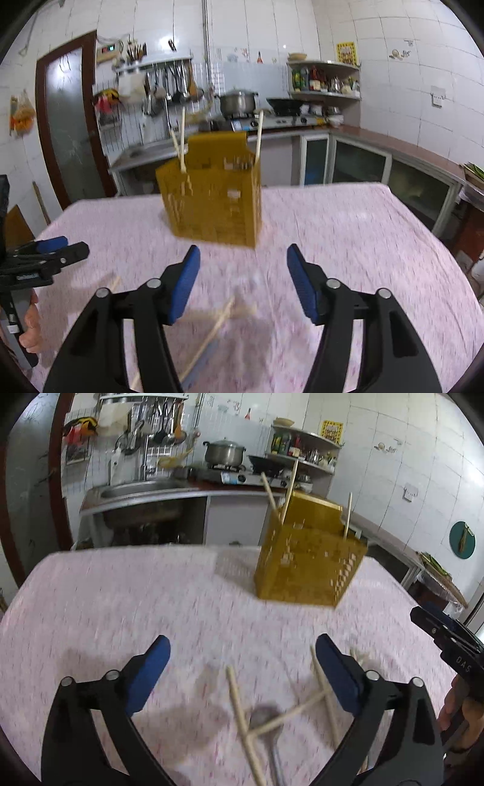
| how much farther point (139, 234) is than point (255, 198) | 0.069 m |
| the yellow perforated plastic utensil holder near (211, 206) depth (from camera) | 0.269 m |
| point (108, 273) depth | 0.237 m |
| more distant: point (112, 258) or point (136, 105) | point (136, 105) |
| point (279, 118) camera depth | 1.172 m |
